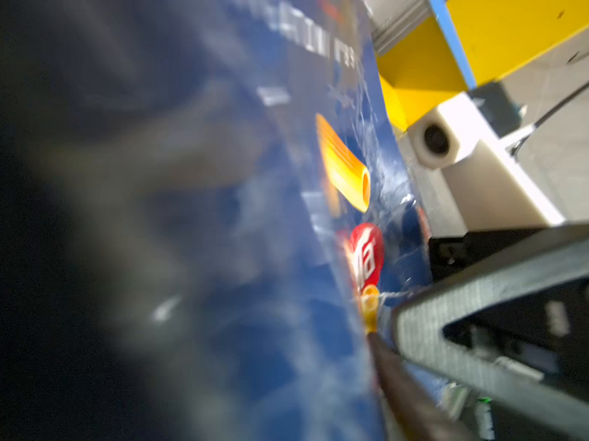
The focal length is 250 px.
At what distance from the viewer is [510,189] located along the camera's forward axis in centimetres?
12.5

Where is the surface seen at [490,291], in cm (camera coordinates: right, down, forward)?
(6.3, 2.1, 8.3)

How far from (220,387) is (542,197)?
154mm

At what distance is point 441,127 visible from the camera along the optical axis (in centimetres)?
13.7

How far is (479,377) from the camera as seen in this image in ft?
0.262

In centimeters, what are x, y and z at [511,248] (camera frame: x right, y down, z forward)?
(7.8, 0.9, 9.2)

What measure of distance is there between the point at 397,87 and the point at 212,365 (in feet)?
2.100

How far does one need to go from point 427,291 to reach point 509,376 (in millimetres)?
31

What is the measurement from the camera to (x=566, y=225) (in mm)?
91

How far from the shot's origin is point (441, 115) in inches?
5.26

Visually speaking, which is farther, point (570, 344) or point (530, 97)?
point (530, 97)

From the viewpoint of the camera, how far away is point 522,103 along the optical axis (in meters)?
0.526

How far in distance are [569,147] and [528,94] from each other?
0.125 meters

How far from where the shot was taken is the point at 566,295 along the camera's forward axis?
8.9cm

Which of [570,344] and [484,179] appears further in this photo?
[484,179]

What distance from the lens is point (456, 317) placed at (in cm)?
8.2

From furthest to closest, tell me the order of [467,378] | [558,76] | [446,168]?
[558,76], [446,168], [467,378]

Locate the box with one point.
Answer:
(277, 229)
